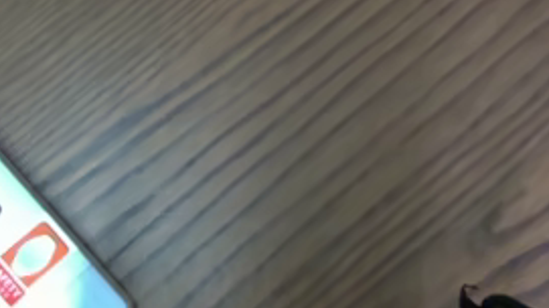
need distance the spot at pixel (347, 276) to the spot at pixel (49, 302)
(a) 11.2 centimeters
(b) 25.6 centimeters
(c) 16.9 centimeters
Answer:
a
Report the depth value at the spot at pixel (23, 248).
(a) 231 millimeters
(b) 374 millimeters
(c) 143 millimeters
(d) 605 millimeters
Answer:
a
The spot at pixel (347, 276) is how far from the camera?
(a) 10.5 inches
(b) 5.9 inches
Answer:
a
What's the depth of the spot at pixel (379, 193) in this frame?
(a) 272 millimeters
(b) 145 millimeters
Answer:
a
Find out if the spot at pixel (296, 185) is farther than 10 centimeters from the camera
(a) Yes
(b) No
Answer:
a
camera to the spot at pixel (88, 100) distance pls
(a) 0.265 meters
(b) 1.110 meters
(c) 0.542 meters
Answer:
a
